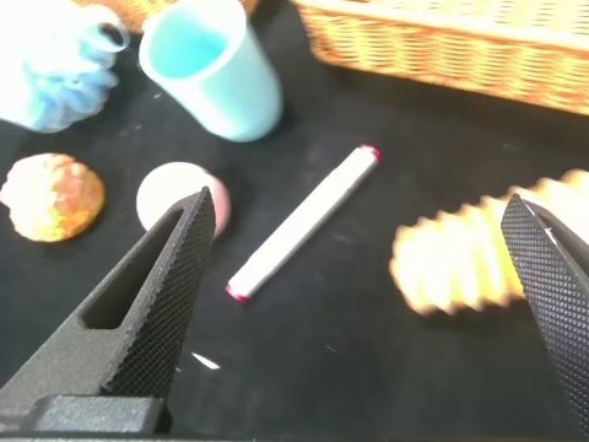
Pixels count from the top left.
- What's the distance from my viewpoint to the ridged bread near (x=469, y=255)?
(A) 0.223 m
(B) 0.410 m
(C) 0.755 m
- A
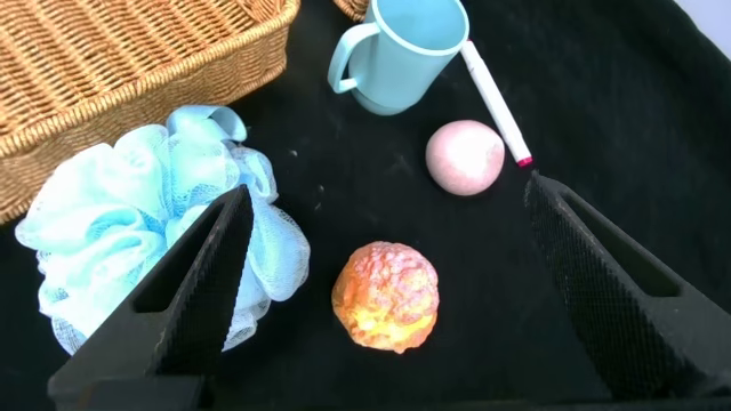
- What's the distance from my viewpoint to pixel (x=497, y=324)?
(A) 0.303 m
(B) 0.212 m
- A
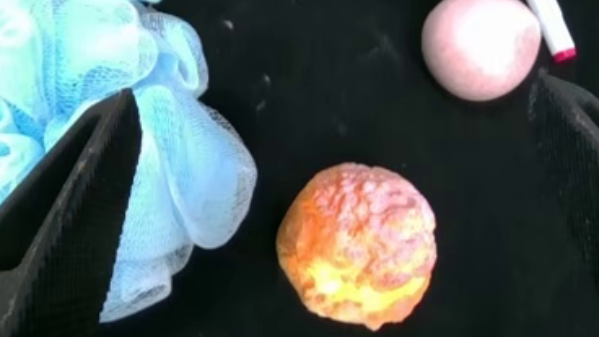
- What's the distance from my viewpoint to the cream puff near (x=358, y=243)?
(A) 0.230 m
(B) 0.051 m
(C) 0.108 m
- A
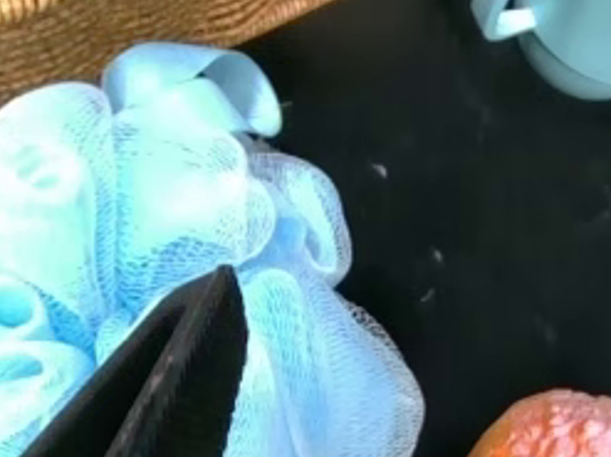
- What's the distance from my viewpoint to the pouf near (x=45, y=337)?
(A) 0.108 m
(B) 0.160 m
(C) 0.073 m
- B
